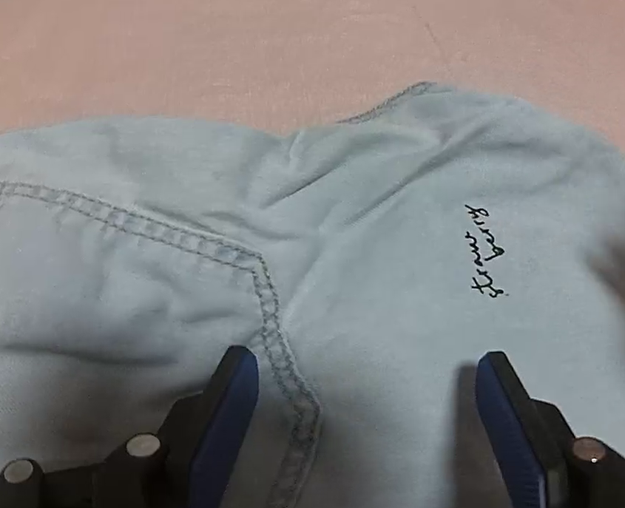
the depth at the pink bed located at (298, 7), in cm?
18.3 centimeters.

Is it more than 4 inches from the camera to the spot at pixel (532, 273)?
Yes.

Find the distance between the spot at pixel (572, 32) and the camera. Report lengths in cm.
22.7 centimeters.

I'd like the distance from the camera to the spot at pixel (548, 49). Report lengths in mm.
203 millimeters.

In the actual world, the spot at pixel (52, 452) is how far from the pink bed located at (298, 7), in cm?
19.4 centimeters.

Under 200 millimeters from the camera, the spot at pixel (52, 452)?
Yes.

